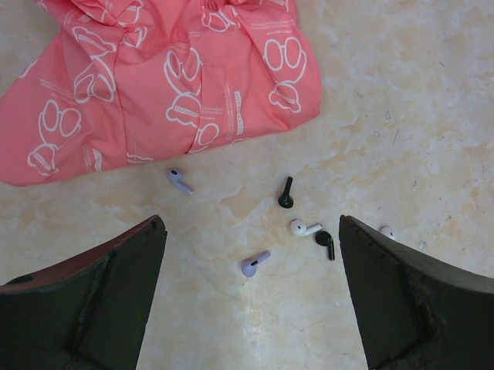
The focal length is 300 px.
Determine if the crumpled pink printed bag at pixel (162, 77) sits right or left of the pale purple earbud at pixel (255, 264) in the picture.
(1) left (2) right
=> 1
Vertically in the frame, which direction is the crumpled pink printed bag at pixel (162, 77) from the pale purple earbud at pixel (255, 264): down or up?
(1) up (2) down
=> 1
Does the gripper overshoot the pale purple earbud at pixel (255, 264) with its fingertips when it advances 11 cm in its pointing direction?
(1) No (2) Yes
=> 2
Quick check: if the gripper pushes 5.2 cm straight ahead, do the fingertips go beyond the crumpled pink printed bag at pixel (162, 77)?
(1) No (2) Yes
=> 1
